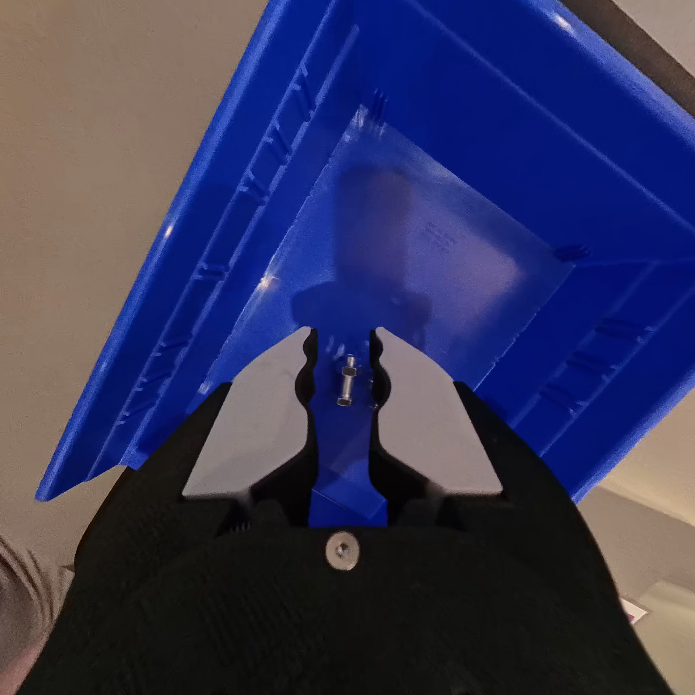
Relative to the camera, the surface at (x=124, y=324) sits at a depth of 5 inches.
Comparing the surface at (x=683, y=409) with the surface at (x=571, y=241), the nearer to the camera is the surface at (x=571, y=241).
The distance from the camera to the surface at (x=565, y=115) is 5 inches.
The z-distance from the camera to the surface at (x=484, y=143) is 6 inches.
From the lens, the surface at (x=554, y=278) is about 8 inches away.
